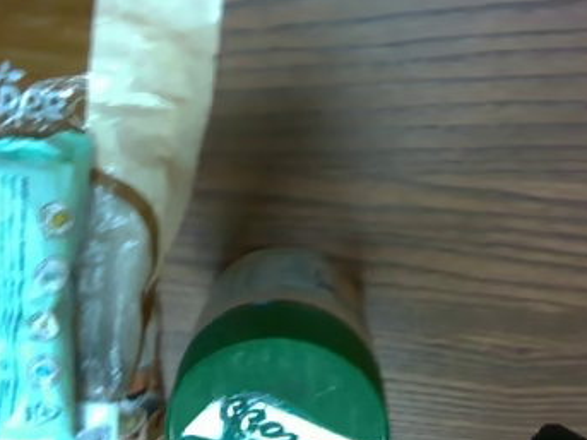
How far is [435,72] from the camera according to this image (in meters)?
0.21

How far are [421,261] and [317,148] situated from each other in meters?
0.06

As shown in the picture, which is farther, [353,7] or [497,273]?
[497,273]

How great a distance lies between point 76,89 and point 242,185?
0.07 meters

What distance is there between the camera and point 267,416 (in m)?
0.15

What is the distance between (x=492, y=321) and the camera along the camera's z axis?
0.24m

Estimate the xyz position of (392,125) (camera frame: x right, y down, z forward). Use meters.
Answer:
(0.038, -0.036, 0.217)

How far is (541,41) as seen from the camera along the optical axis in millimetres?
209

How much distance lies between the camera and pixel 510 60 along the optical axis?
211 millimetres

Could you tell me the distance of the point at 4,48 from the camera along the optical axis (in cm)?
19.1

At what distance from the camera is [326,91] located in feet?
0.70

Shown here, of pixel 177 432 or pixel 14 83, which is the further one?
pixel 14 83

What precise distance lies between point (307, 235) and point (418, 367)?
3.06 inches

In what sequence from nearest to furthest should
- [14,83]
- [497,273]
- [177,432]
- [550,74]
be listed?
1. [177,432]
2. [14,83]
3. [550,74]
4. [497,273]

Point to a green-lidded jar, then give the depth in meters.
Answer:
(276, 413), 0.152 meters

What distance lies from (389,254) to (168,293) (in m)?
0.10

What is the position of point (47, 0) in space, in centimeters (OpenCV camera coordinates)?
(-8.7, -7.8, 19.5)

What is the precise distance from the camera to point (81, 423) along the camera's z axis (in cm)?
21.8
